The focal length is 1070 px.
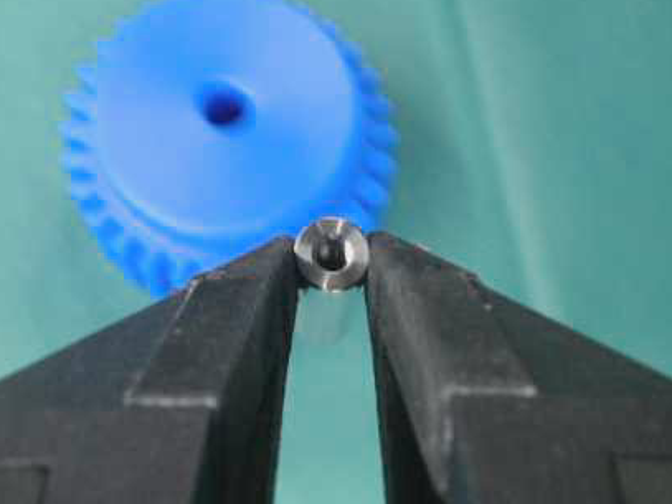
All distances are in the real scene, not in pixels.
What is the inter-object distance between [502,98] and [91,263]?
12.9cm

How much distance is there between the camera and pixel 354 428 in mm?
292

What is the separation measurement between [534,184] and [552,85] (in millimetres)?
32

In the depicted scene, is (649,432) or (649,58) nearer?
(649,432)

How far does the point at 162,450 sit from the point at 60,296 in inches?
8.94

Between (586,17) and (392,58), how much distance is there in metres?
0.06

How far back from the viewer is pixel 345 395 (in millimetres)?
295

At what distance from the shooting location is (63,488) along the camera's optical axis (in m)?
0.08

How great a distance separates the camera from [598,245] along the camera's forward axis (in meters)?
0.31

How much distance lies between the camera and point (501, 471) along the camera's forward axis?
0.08 meters

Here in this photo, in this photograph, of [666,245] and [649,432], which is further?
[666,245]

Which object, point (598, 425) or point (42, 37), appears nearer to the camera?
point (598, 425)

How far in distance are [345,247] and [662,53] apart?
0.668 ft

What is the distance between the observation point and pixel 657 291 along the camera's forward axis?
0.31m

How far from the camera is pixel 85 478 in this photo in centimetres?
7.8

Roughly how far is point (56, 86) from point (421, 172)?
0.11 m

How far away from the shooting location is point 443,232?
1.015 feet

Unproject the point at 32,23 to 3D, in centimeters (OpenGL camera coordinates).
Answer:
(-9.1, 6.8, -31.7)

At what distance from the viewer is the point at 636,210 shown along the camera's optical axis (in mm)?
314

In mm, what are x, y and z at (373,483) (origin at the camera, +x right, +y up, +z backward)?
(10, -62, -288)

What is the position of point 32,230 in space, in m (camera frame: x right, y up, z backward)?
(-0.086, 0.006, -0.303)
